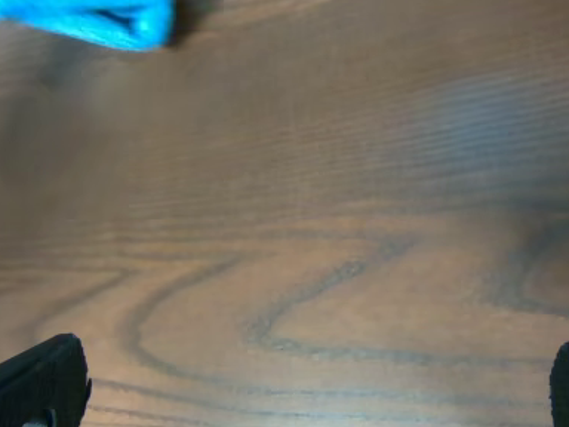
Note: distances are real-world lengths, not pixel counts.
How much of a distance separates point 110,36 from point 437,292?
0.967 feet

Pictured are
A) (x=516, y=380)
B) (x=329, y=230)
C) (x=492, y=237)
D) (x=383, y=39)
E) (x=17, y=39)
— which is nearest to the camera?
(x=516, y=380)

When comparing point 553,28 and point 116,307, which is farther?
point 116,307

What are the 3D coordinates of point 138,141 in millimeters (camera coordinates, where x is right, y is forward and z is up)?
(-112, 376, 56)

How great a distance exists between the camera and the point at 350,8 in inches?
12.77

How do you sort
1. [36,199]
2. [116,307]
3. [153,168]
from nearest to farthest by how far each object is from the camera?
[116,307] < [153,168] < [36,199]

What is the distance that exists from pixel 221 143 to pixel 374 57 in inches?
4.69

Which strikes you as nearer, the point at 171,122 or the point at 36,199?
the point at 171,122

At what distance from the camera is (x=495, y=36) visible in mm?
273

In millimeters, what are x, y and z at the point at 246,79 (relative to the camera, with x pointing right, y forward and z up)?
(-27, 346, 97)

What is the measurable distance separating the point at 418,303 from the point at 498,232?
56 millimetres

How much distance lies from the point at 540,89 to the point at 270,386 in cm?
22.3

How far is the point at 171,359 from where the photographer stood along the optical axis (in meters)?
0.31

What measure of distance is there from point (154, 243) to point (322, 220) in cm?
12.4

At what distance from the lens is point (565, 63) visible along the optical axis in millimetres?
251

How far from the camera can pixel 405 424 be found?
0.781ft

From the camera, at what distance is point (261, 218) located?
0.31 metres

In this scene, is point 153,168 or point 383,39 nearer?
point 383,39

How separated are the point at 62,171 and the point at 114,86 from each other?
0.267ft

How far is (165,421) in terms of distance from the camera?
11.72 inches

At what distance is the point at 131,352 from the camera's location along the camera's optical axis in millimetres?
322

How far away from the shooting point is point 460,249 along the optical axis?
249 millimetres

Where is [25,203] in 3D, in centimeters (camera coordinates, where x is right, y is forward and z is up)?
(-21.4, 41.1, 0.8)
